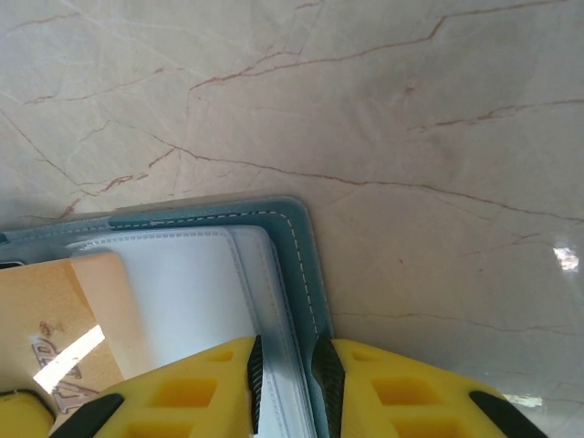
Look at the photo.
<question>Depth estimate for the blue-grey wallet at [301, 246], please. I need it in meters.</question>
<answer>0.084</answer>
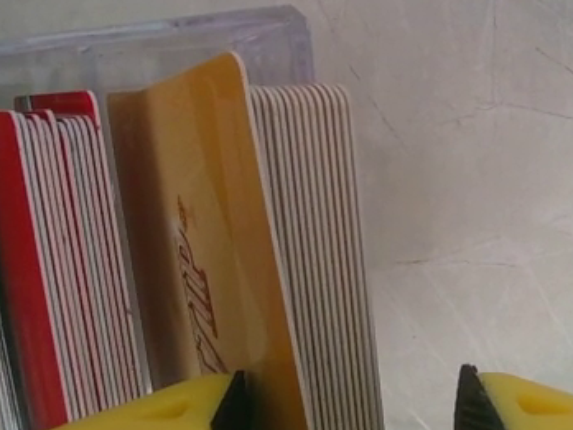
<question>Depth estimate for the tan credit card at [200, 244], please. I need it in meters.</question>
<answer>0.098</answer>
